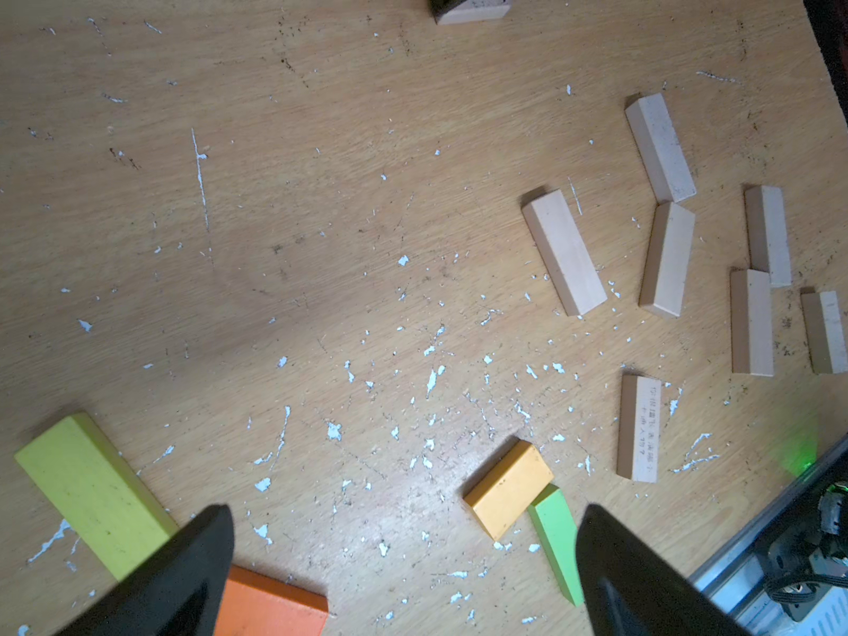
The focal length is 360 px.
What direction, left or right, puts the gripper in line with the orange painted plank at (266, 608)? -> left
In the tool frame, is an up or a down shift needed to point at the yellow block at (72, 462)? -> down
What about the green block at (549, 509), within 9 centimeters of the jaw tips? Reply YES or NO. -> NO
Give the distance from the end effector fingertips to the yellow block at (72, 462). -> roughly 18.7 centimeters
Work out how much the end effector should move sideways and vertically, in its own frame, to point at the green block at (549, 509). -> right 10.8 centimeters; down 13.7 centimeters
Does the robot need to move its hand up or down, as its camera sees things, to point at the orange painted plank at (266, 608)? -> down
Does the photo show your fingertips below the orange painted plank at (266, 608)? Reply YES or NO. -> NO
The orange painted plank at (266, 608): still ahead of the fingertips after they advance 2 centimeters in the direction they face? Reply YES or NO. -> YES
